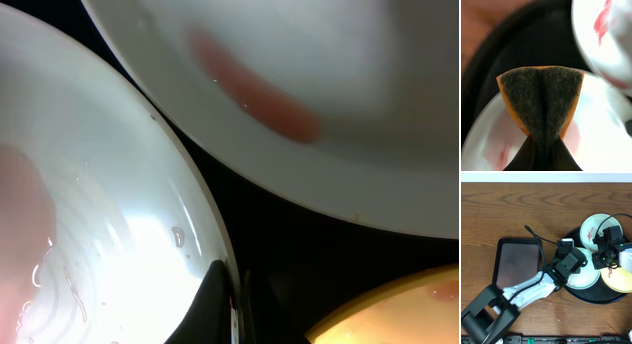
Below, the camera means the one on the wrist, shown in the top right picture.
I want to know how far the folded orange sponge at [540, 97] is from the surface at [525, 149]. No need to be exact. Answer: 3 centimeters
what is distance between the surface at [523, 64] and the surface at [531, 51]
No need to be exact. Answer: 2 centimeters
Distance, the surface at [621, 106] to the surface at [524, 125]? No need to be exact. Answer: 13 centimeters
